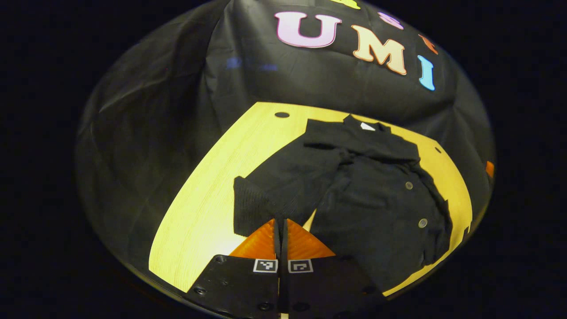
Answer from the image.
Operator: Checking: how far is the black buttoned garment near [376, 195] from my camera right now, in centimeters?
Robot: Roughly 20.4 centimeters.
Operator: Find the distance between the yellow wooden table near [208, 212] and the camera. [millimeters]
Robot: Approximately 177 millimeters.
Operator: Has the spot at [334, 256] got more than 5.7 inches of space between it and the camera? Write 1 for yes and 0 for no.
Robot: 0
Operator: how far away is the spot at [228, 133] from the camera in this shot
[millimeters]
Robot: 349 millimeters or so.
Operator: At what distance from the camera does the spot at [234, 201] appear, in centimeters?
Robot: 19.0 centimeters, roughly.
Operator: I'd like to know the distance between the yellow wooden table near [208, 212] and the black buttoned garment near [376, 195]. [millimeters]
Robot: Roughly 282 millimeters in a straight line.
